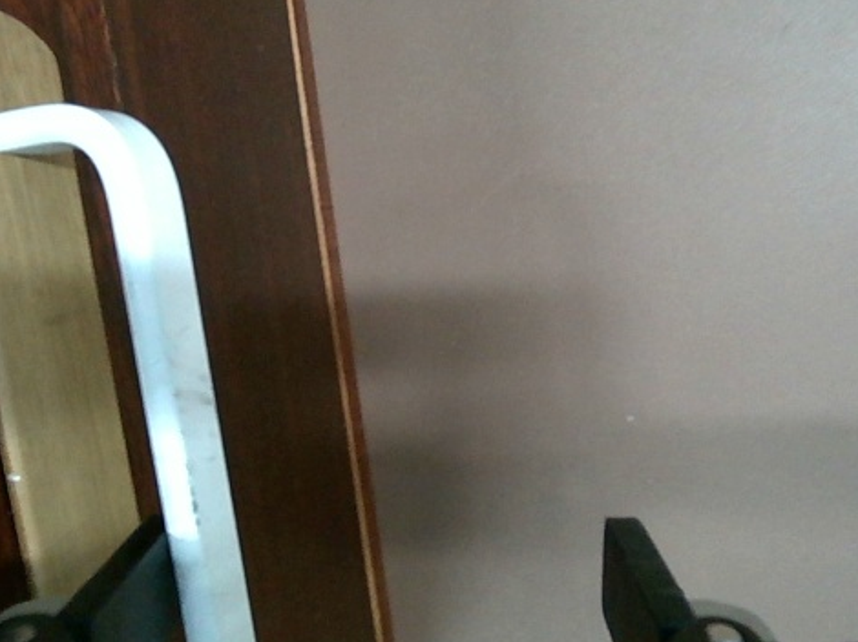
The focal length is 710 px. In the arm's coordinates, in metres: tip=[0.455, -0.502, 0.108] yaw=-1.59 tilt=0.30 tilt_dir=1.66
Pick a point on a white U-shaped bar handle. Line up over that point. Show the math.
White U-shaped bar handle: at (148, 217)
Going straight down, the gripper lands at: (502, 412)
Offset right in the image ~ -0.031 m
Offset up in the image ~ 0.079 m
Image right, in the arm's axes = (cos(yaw), sin(yaw)) = (cos(-1.59), sin(-1.59)) = (-0.019, -1.000)
Image up, in the arm's axes = (-sin(yaw), cos(yaw)) = (1.000, -0.019)
Move = offset right * image right + offset up * image up = -0.031 * (-0.019, -1.000) + 0.079 * (1.000, -0.019) = (0.080, 0.029) m
Target = tip + move = (0.455, -0.502) + (0.080, 0.029) = (0.535, -0.473) m
Length of the move = sqrt(0.080**2 + 0.029**2) = 0.085 m
Lined up before the move (within 0.02 m)? 0.085 >= 0.02, so no
